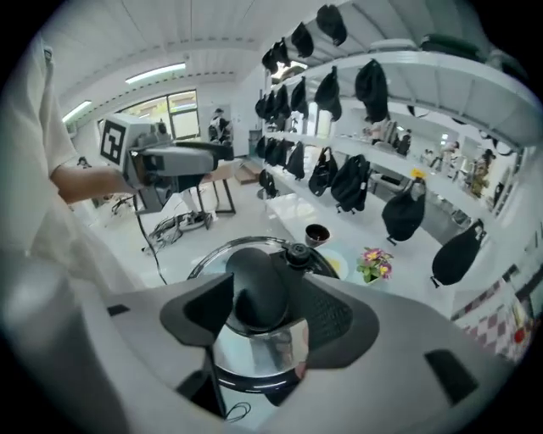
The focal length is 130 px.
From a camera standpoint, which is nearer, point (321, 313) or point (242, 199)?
point (321, 313)

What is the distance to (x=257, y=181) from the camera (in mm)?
2758

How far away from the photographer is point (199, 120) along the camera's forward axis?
120.81 inches

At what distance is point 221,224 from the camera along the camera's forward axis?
1.632 meters

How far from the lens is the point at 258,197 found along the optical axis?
219.4cm

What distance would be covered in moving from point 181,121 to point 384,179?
16.466 feet

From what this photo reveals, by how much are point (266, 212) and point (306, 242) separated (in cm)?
88.5

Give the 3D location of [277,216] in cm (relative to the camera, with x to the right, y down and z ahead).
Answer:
(9.1, 3.6, 149.1)

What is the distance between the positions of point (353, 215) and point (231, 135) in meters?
4.119

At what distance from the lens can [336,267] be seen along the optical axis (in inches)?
16.75

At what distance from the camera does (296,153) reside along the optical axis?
808mm

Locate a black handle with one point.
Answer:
(260, 288)

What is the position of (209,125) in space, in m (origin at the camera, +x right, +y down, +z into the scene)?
(-1.855, -2.675, 3.241)

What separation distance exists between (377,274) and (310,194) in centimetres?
65.3

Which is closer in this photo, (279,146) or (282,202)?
(279,146)

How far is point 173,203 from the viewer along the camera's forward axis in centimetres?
211.2

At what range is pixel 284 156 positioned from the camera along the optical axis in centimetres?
97.9
